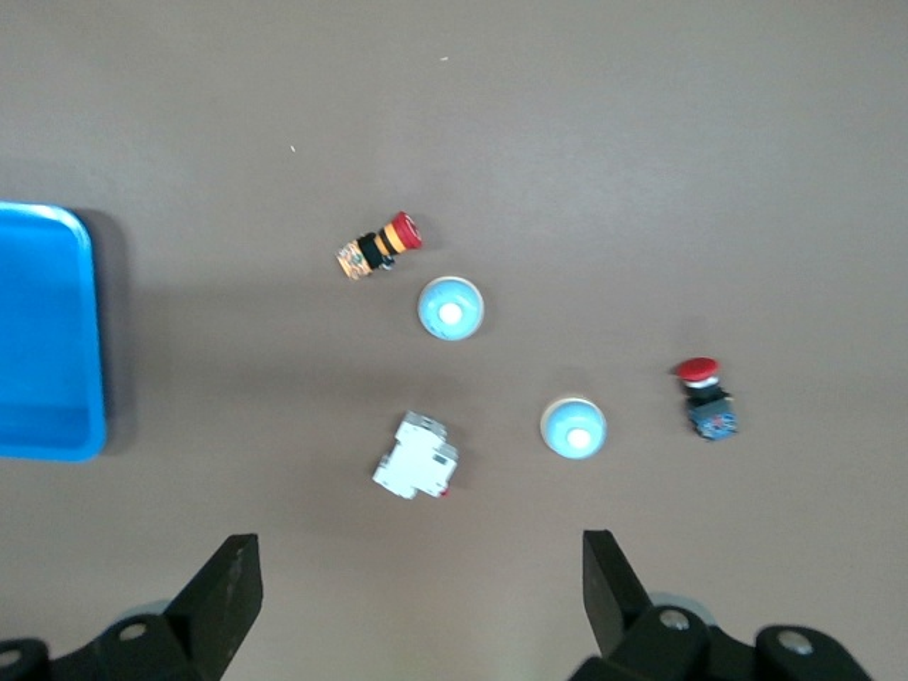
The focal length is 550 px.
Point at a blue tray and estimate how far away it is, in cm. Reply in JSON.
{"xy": [51, 393], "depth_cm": 59.1}
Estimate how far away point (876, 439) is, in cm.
56.2
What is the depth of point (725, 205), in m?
0.52
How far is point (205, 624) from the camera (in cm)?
11.7
